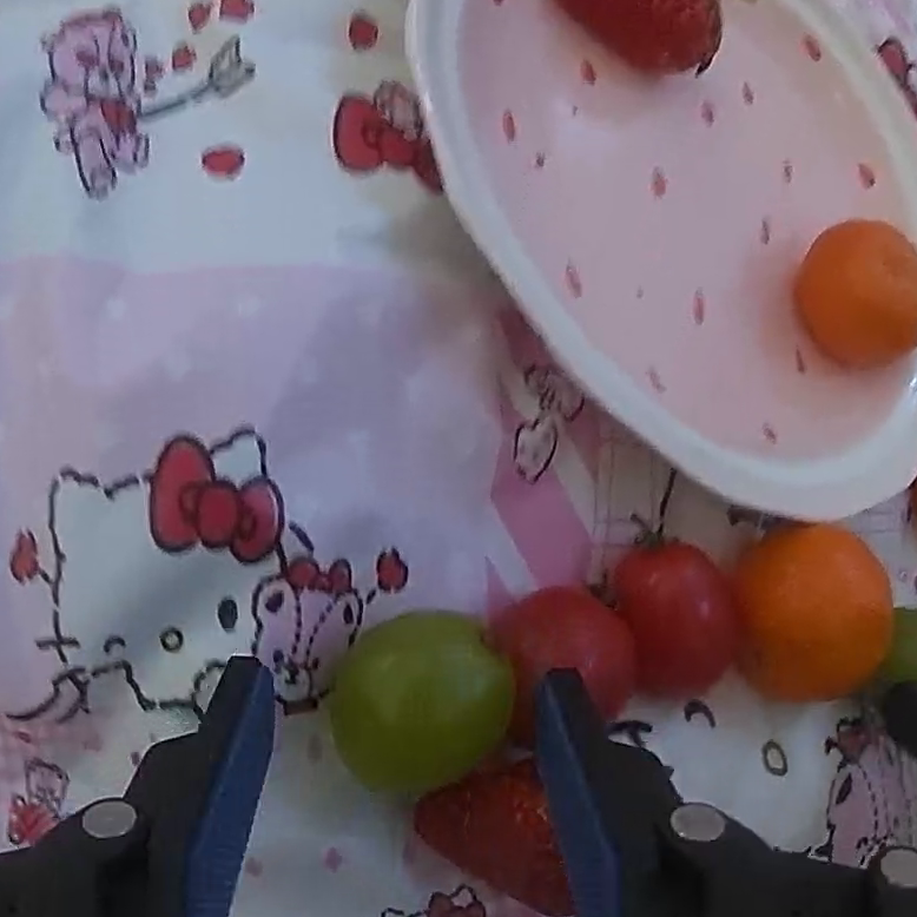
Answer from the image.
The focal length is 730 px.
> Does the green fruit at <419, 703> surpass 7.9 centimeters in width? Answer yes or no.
No.
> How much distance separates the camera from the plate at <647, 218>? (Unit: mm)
Around 174 millimeters.
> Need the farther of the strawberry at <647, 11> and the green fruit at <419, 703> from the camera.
The strawberry.
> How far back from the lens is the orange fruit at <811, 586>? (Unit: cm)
Around 14.2 centimeters.
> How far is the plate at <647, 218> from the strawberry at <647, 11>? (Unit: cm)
Around 6.0 centimeters.
